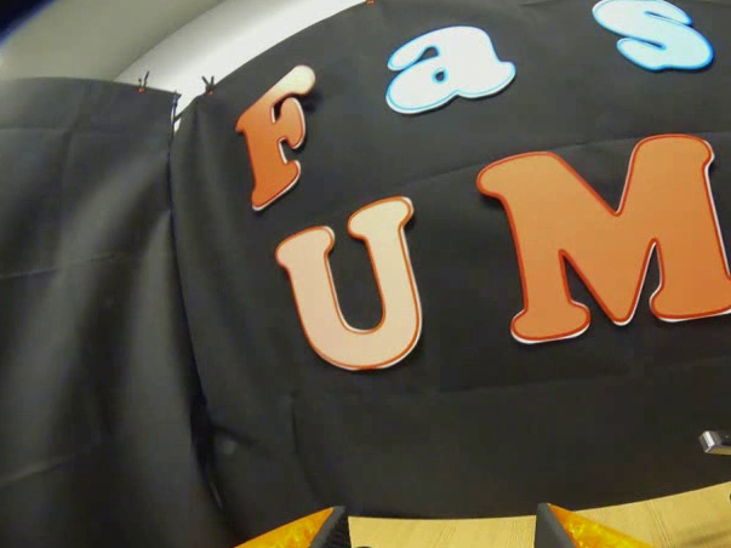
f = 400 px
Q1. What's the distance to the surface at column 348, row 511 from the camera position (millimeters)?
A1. 725 millimeters

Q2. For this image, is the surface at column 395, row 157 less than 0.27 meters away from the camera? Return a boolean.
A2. false

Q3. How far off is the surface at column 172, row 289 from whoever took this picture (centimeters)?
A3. 94.2 centimeters

